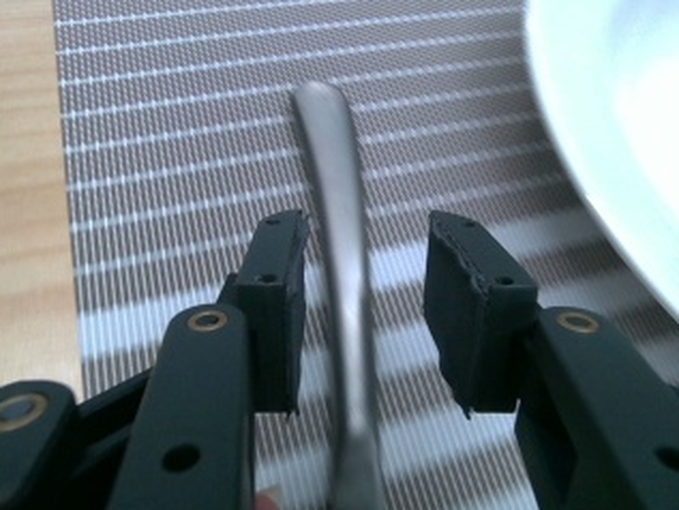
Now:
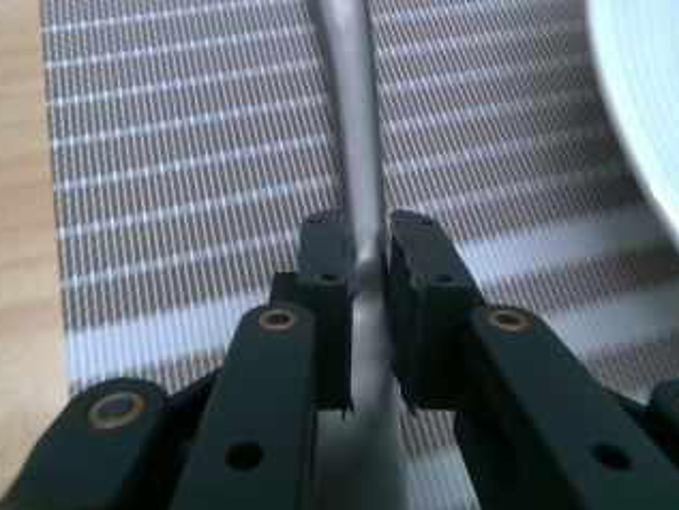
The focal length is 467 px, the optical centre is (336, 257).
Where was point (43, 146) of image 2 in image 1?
[58, 153]
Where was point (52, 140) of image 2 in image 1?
[65, 147]
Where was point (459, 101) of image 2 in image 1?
[425, 120]
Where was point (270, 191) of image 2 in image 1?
[262, 193]
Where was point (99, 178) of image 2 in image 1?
[109, 181]
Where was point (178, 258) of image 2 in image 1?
[180, 249]
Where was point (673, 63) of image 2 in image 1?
[597, 86]
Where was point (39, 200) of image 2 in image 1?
[54, 199]
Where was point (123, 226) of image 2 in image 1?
[130, 221]
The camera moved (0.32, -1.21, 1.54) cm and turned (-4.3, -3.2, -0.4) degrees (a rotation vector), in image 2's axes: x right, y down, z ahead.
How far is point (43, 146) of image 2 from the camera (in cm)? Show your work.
In image 1: (58, 153)
Lens distortion: small
Without the rotation = (58, 153) rotated by (4.3, 3.2, 0.4) degrees = (88, 118)
Shift in x = 88 - 43 = 45 px
Pixels from centre = 88 - 336 = -248 px
Depth = (focal length × move right - pixels from centre × move ahead) / shift = (467 × 0.32 - (-248) × 1.54) / 45 = (149.44 - (-381.92)) / 45 = 531.36 / 45 = 11.8 cm
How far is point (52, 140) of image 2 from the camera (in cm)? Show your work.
In image 1: (65, 147)
Lens distortion: small
Without the rotation = (65, 147) rotated by (4.3, 3.2, 0.4) degrees = (95, 111)
Shift in x = 95 - 52 = 43 px
Pixels from centre = 95 - 336 = -241 px
Depth = (focal length × move right - pixels from centre × move ahead) / shift = (467 × 0.32 - (-241) × 1.54) / 43 = (149.44 - (-371.14)) / 43 = 520.58 / 43 = 12.1 cm
